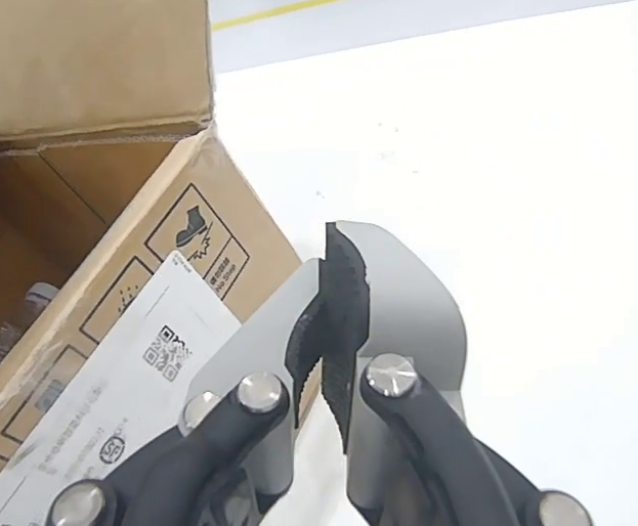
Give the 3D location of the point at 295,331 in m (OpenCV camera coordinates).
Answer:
(-0.005, 0.014, 0.102)

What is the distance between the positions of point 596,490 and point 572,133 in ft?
0.786

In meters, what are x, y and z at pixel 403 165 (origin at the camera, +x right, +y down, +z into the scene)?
(0.065, -0.077, 0.389)

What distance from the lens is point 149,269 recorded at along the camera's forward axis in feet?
0.594

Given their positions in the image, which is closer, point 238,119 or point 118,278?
point 118,278

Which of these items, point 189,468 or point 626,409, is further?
point 626,409

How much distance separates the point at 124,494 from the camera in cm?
7.3

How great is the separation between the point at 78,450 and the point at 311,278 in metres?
0.112

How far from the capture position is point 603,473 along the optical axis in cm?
20.4

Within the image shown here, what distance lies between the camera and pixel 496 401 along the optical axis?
0.796 feet

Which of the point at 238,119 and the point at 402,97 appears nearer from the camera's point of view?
the point at 402,97

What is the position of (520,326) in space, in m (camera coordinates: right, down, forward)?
(0.108, 0.035, 0.262)

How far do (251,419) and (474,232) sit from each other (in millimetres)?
264

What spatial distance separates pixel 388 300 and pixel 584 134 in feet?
1.009

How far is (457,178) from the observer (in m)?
0.356

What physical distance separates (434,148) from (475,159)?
1.53 inches

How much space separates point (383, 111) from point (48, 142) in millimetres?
278

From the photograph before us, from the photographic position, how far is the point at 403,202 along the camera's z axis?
362 millimetres

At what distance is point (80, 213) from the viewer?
329 mm

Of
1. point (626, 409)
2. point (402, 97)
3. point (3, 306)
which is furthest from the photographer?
point (402, 97)

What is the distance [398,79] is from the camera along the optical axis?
47.5cm

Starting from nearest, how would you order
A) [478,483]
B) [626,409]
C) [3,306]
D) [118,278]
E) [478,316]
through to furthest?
[478,483] < [118,278] < [626,409] < [478,316] < [3,306]

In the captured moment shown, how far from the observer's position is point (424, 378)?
0.085 m
